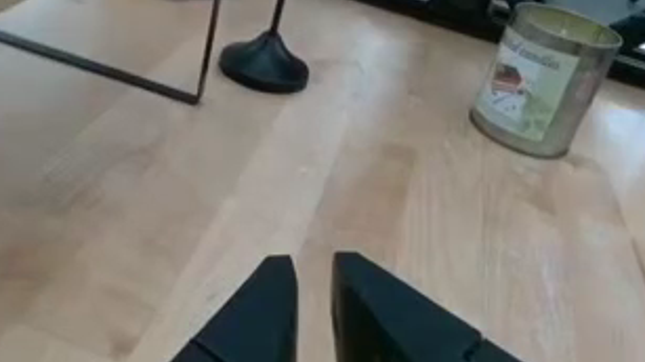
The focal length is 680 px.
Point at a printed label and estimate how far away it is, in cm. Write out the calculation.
Position in the image: (522, 95)
Endpoints: (507, 128), (541, 47)
Apparent span = √((541 − 507)² + (128 − 47)²) = 88 px
Physical span ≈ 6.1 cm
Distance from the camera = focal length × physical span ÷ apparent span = 680 × 6.1 ÷ 88 = 47.1 cm
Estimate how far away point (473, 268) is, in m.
0.36
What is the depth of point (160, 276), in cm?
30.7
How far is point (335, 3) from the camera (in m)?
0.69
